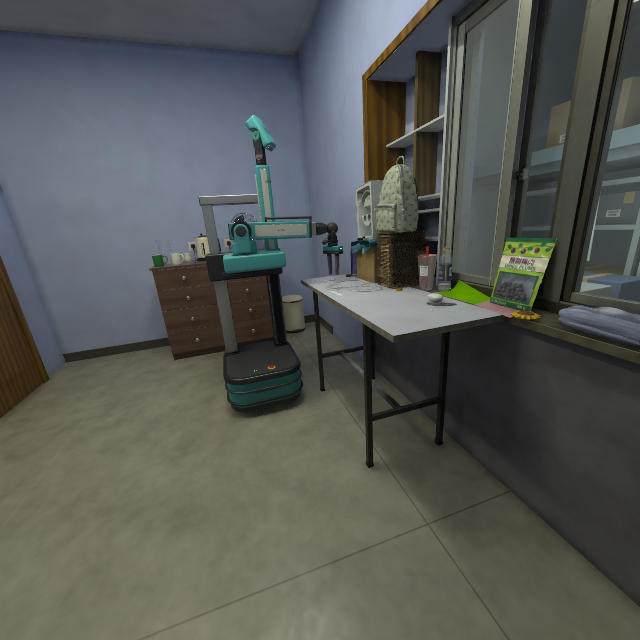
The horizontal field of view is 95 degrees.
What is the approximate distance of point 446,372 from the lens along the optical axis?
133.7 centimetres

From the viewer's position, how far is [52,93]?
2.30 meters

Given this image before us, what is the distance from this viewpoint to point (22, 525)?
1.20 metres

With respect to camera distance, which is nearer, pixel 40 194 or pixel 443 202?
pixel 443 202

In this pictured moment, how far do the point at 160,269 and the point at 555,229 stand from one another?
2.56 meters

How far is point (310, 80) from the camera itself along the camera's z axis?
2.52m

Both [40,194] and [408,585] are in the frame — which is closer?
[408,585]

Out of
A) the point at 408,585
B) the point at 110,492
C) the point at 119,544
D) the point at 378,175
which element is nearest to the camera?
the point at 408,585

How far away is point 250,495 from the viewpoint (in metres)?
1.26

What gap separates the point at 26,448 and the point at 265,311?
1.80 metres

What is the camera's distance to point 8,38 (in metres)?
2.15

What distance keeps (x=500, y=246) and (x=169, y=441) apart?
188.9 centimetres

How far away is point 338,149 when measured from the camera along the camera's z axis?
86.37 inches

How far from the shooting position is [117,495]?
4.284ft

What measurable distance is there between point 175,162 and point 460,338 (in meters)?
2.81

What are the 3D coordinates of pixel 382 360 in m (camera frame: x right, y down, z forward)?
(0.451, 0.293, 2.111)

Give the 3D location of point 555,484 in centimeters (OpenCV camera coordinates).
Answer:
(80.7, 56.4, 100.1)

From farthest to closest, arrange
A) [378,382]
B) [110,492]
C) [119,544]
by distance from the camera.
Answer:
[378,382]
[110,492]
[119,544]

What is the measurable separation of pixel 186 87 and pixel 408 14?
2.11 metres

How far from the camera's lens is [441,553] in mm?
987

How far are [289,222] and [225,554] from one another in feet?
5.04

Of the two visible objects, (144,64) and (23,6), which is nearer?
(23,6)

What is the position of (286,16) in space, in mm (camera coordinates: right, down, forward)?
(-253, -2290, 2205)
